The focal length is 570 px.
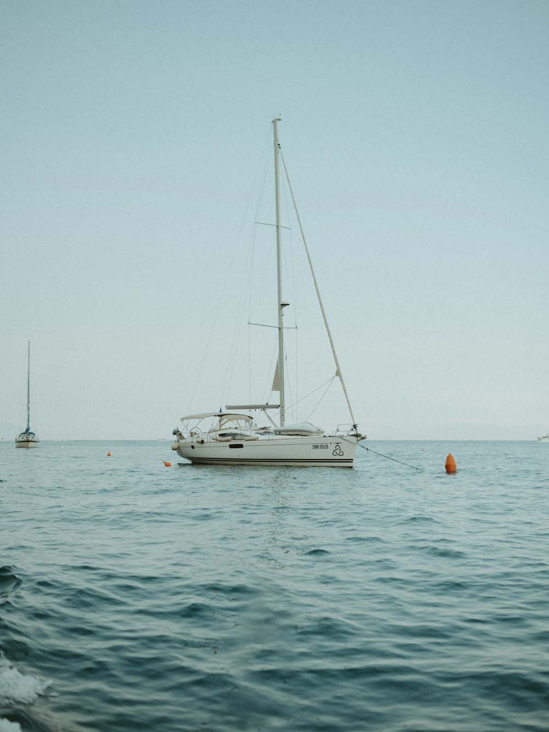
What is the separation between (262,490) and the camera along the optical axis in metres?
23.6

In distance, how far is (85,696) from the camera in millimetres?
4883

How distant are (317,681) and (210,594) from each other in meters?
3.09

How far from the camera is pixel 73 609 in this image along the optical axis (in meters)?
7.47

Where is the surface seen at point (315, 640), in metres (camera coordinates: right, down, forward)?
(0.46, 3.02, 6.25)

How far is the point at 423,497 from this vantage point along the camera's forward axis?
22.5m

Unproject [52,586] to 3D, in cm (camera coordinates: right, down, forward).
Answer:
(-334, 331, 853)

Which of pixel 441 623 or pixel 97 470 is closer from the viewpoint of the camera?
pixel 441 623

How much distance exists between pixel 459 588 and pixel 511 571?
165cm

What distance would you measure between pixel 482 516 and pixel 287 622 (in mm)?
11934

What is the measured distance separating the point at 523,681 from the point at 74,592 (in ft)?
19.8

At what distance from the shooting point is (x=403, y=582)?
8852mm

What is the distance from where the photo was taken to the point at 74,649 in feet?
19.7

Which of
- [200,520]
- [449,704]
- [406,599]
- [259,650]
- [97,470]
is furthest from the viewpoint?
[97,470]

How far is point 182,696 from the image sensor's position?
192 inches

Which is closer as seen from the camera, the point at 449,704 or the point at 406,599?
the point at 449,704

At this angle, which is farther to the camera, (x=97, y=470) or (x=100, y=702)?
(x=97, y=470)

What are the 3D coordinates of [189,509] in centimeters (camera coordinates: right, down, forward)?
(-272, 460, 1823)

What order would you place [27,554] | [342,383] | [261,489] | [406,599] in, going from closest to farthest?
[406,599], [27,554], [261,489], [342,383]

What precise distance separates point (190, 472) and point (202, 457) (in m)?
2.33

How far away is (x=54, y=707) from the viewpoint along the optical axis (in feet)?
15.2

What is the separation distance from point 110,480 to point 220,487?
11735 mm

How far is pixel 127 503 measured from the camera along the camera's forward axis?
20.3 m
